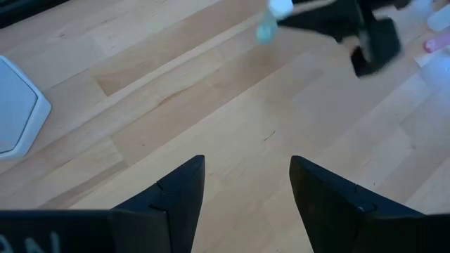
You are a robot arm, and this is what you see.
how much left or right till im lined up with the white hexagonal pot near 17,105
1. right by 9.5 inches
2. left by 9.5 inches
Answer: 2. left by 9.5 inches
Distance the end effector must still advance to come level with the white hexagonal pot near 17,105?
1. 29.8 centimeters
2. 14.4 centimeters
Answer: 2. 14.4 centimeters
